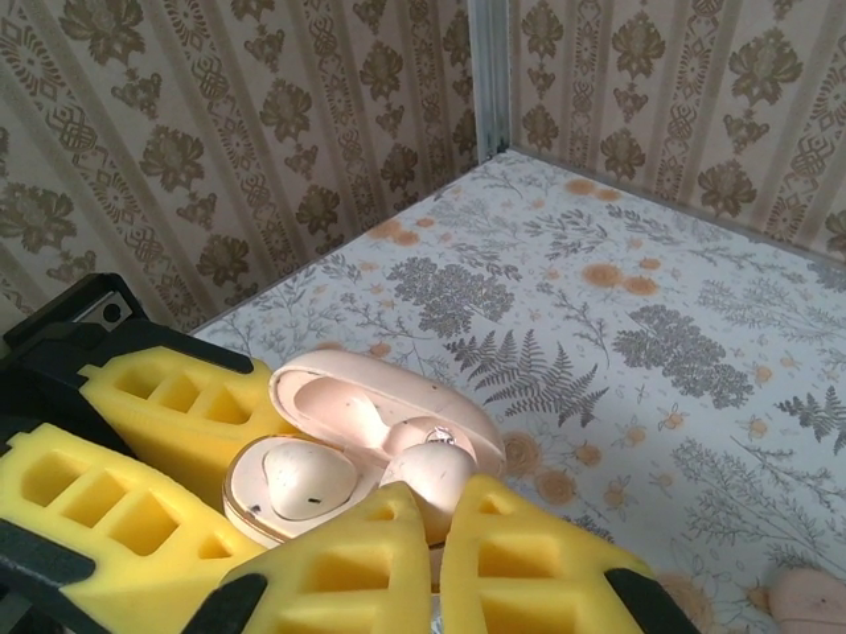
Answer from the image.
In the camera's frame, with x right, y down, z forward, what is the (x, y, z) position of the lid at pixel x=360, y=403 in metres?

(-0.015, 0.019, 0.113)

